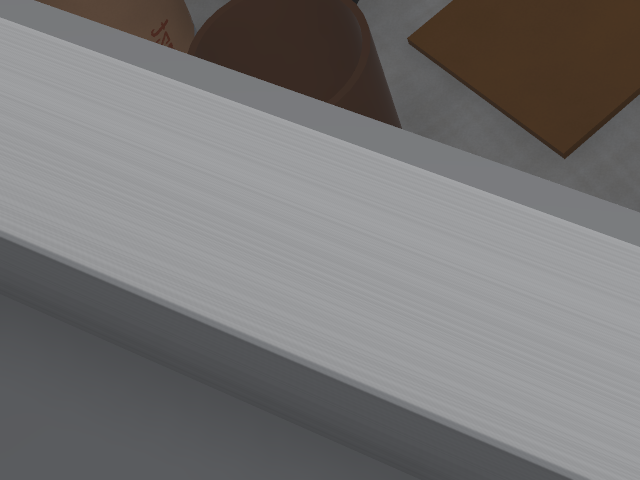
From where the camera stands, is the point at <475, 72> or the point at <551, 323> closer? Reply in plain English.
The point at <551, 323>.

From where the camera stands, is the point at <362, 223> or the point at <351, 479> closer? Reply in plain English.
The point at <362, 223>.

From where the camera stands, is the point at <313, 404> or the point at <111, 131> closer? Reply in plain English.
The point at <111, 131>.

Distance of the point at <461, 391> from the lens? Reply in plain English.
Approximately 66.7 cm.

Could you work out the distance between the point at <313, 404> and the point at <362, 223>? Reply in plain English.
The distance is about 16.0 cm.

